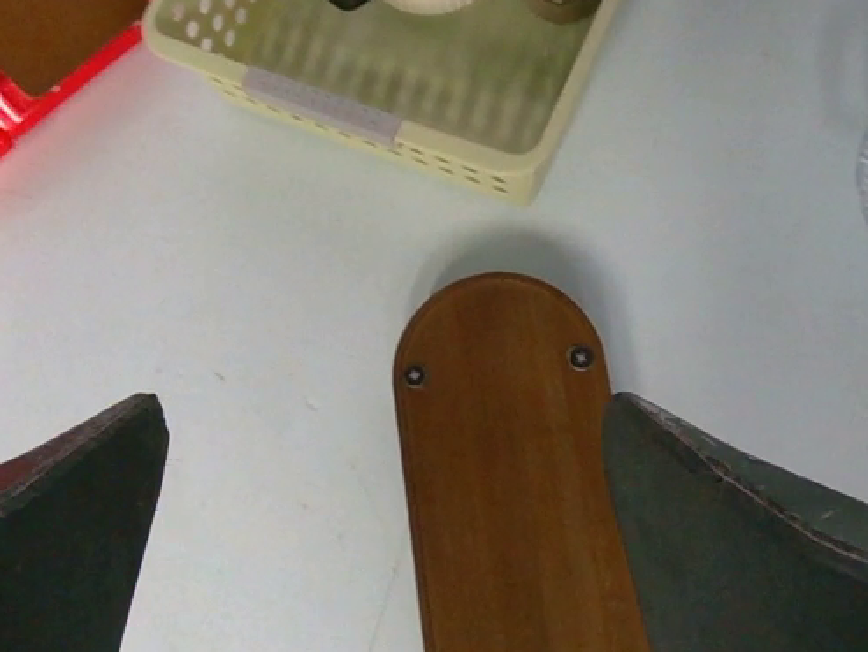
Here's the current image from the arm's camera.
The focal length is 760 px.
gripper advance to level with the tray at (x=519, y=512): 2.7 in.
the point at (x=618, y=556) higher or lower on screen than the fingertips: Lower.
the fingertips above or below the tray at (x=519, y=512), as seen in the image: Above.
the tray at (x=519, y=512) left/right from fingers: Right: 2.5 in.
